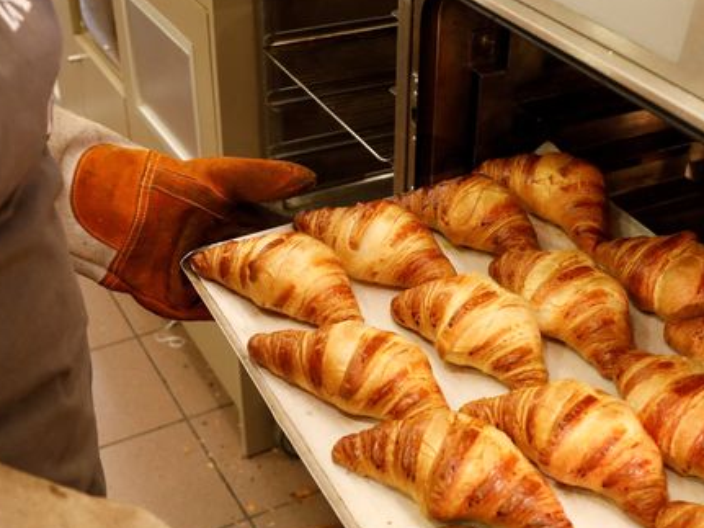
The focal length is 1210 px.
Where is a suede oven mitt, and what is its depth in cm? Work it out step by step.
Location: (157, 210)
Edge pixels: (59, 203), (285, 219)
Size in the image = √((285 − 59)² + (219 − 203)²) = 227 px
Real size ≈ 19.0 cm
Depth = focal length × real size / size in the image = 1210 × 19.0 / 227 = 101.3 cm
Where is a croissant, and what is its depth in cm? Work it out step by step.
Location: (461, 474)
Edge pixels: (347, 435), (572, 527)
Size in the image = √((572 − 347)² + (527 − 435)²) = 243 px
Real size ≈ 15.9 cm
Depth = focal length × real size / size in the image = 1210 × 15.9 / 243 = 79.2 cm
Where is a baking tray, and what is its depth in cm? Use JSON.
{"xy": [595, 520], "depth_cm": 80.0}
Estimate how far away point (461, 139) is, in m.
1.092
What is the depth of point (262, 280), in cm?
94.7
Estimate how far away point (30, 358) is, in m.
0.794
